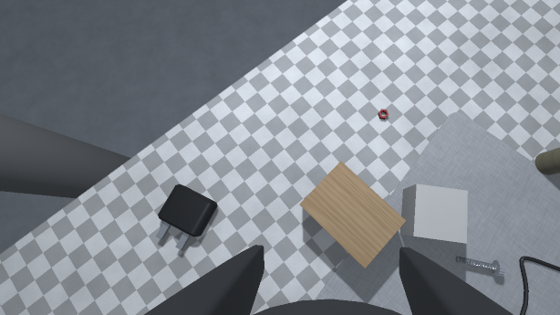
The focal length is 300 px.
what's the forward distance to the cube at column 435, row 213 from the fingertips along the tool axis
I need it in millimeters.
about 100 mm
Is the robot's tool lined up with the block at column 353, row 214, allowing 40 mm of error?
yes
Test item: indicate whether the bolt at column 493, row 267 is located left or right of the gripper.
right
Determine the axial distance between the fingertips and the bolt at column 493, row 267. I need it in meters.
about 0.118 m
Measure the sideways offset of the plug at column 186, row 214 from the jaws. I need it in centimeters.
left by 13.7 cm
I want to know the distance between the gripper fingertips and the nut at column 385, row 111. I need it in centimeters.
about 20.1 cm
